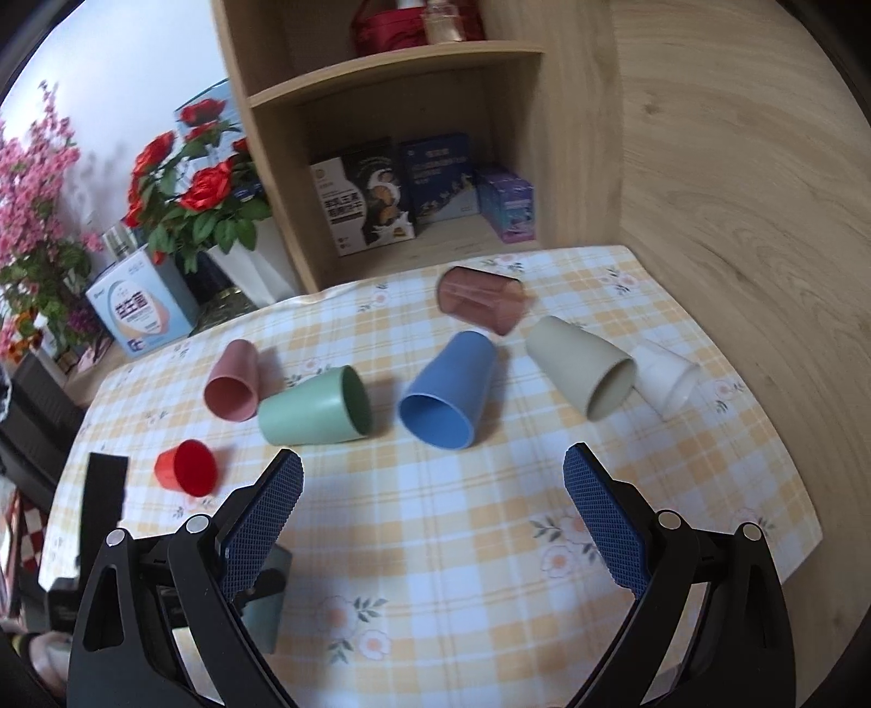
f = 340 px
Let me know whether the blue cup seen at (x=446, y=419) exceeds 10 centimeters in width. No.
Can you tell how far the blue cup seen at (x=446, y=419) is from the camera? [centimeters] About 31.5 centimeters.
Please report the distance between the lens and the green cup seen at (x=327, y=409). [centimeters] About 28.5 centimeters.
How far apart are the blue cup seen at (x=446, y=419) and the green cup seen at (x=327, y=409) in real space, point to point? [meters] About 0.110 meters.
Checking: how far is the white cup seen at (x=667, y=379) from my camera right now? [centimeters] About 25.0 centimeters.
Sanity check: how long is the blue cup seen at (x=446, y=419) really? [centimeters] About 11.3 centimeters.
